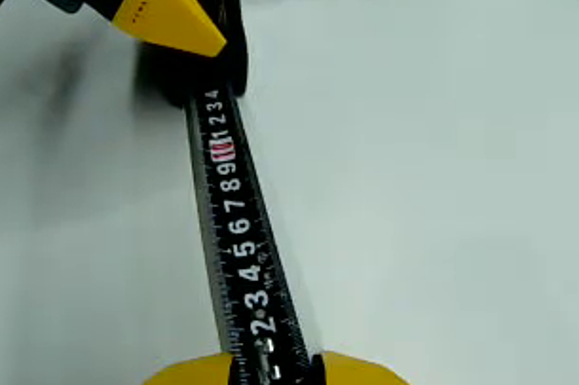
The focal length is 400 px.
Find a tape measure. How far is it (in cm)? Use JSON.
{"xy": [259, 323], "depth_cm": 11.7}
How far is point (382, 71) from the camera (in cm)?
22.8
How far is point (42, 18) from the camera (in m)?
0.311
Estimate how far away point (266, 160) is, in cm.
18.7
